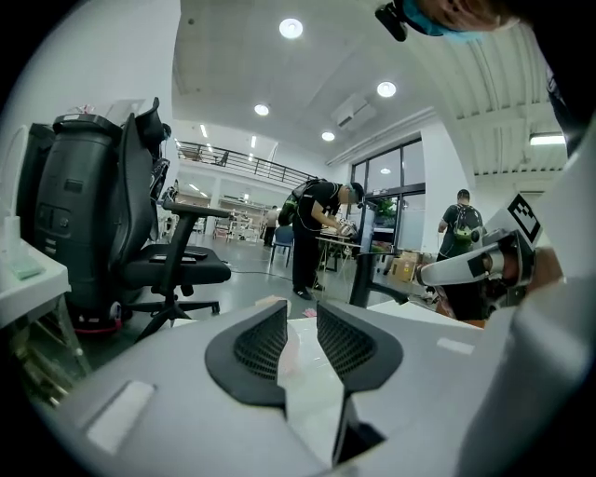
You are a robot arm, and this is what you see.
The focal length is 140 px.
From where this photo was taken, how far away is the bottle located at column 290, row 352 in metres? Round it. Answer in JSON. -> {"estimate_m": 0.2}
What is the distance between the camera and the spot at pixel column 361, row 133 in metres? Round it. Answer in JSON. -> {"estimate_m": 4.5}
What's the range from the camera to the spot at pixel column 372, row 154 in metres? Round it. Answer in JSON. -> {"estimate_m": 4.7}
Which is closer to the camera if you compare the spot at pixel column 336, row 357 and the spot at pixel column 195, row 167? Answer in JSON. -> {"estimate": "spot at pixel column 336, row 357"}
Is the spot at pixel column 282, row 288 less than 0.8 m from the camera? Answer in JSON. -> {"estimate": false}
Let me know the depth of the spot at pixel column 288, row 178. Give it in metres. Round it. Answer in JSON. -> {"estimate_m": 5.5}
The spot at pixel column 220, row 128 — depth in metres? Round it. Answer in JSON. -> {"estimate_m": 4.4}
Find the real distance, not the image one, between the spot at pixel column 282, row 288 and the bottle located at column 290, row 352. Give it in metres. Round it. Answer in JSON. -> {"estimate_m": 1.5}
